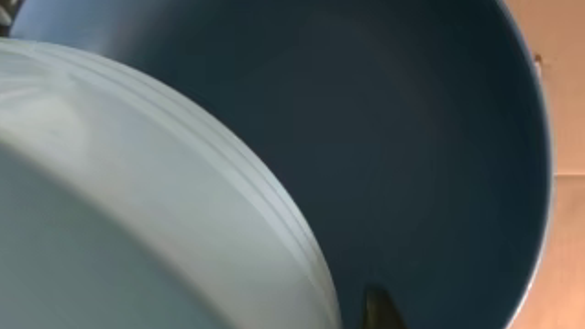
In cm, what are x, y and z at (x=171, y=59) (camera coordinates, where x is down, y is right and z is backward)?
(-4.1, -4.7, -23.6)

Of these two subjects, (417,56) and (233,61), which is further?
(233,61)

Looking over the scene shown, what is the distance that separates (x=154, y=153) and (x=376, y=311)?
0.128 feet

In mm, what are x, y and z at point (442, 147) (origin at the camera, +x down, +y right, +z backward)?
(-6, 53, -206)

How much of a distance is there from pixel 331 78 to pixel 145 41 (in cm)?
7.3

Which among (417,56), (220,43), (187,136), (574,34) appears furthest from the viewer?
(574,34)

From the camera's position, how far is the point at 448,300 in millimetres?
203

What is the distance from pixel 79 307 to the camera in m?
0.123

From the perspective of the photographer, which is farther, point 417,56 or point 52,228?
point 417,56

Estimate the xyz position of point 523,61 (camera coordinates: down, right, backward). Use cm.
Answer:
(-3.0, 6.8, -16.9)

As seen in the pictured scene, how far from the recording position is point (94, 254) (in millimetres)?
117

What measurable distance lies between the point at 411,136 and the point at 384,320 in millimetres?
135

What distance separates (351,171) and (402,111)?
3.1 cm

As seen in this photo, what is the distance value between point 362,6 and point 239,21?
0.049 m

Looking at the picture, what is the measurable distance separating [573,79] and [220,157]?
1.806 feet

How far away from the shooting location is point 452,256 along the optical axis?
8.03 inches

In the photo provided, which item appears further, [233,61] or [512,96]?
[233,61]

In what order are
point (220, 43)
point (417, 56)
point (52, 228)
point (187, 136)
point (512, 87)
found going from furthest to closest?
point (220, 43), point (417, 56), point (512, 87), point (52, 228), point (187, 136)

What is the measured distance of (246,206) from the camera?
87 millimetres

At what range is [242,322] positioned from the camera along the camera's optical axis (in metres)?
0.070

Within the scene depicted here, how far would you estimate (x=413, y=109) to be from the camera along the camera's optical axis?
0.695 ft

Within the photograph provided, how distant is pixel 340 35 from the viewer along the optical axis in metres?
0.219

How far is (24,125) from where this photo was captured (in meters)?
0.069
